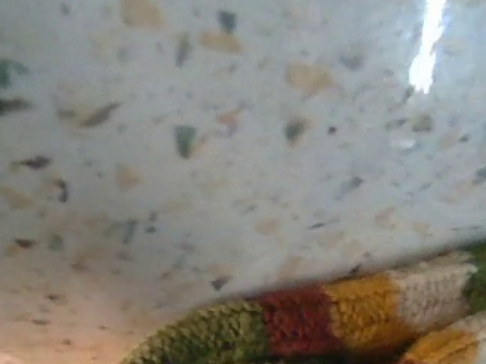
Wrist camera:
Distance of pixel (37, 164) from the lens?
2.0in.
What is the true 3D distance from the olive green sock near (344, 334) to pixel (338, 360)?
0.2in.
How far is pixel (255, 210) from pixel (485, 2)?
1.1in.
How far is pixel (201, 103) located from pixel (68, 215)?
0.7in.
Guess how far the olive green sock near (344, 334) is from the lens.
3.0in.
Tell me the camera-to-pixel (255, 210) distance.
2.5in.
